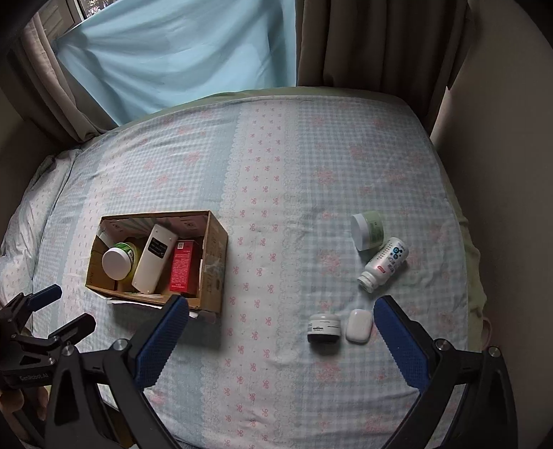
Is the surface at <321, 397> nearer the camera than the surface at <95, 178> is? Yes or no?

Yes.

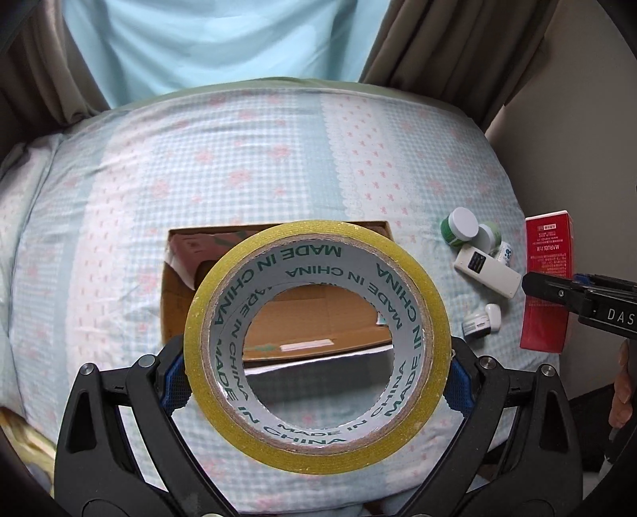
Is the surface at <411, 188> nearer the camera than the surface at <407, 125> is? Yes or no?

Yes.

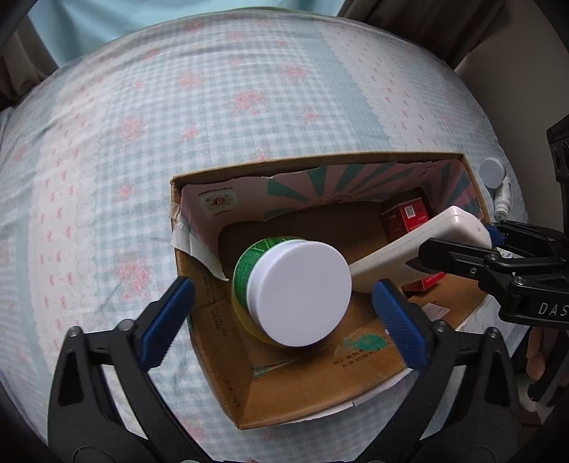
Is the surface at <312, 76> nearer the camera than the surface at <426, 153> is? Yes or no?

No.

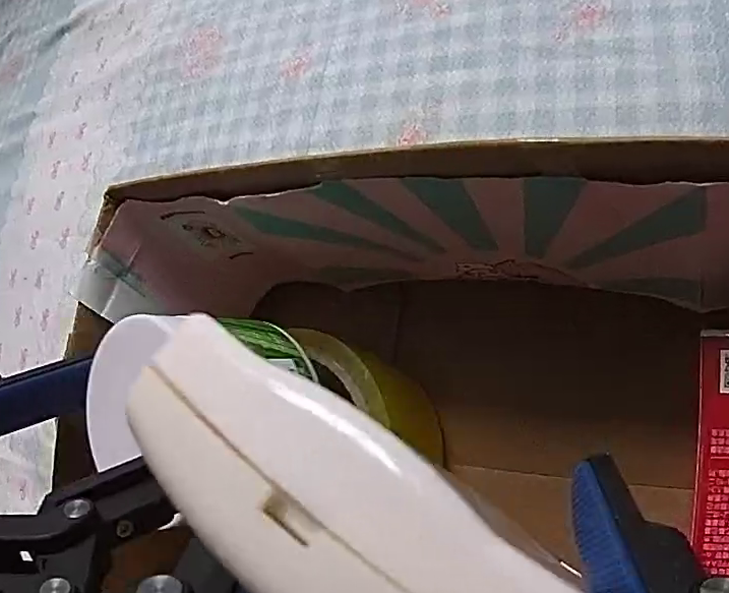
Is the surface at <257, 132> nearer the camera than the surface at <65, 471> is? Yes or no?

No.

